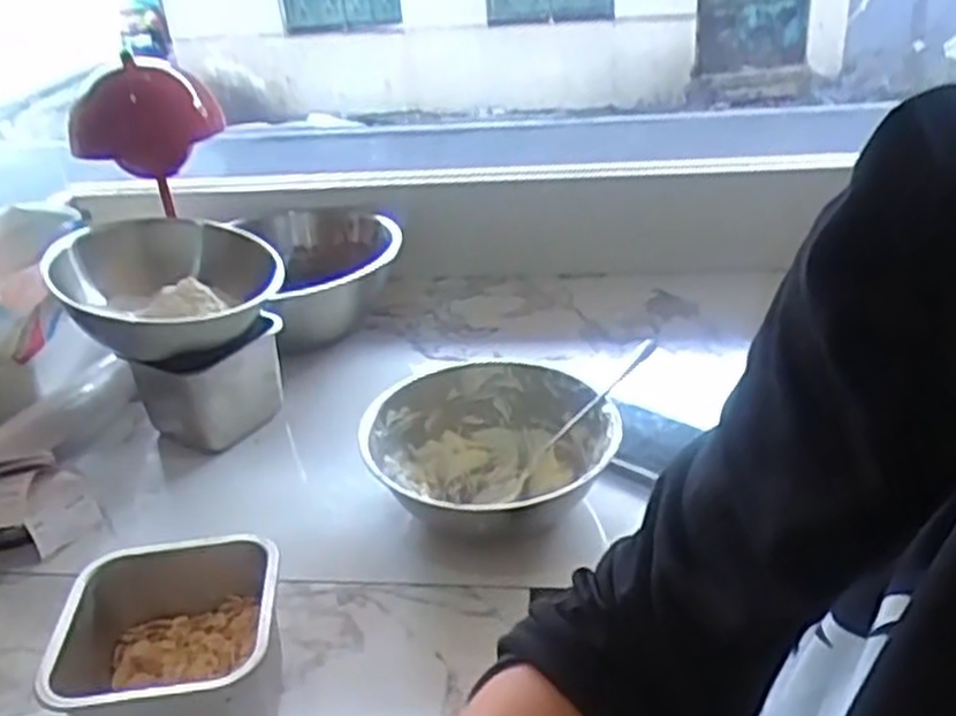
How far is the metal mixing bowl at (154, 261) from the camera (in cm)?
76.8
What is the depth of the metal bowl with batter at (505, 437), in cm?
68.9
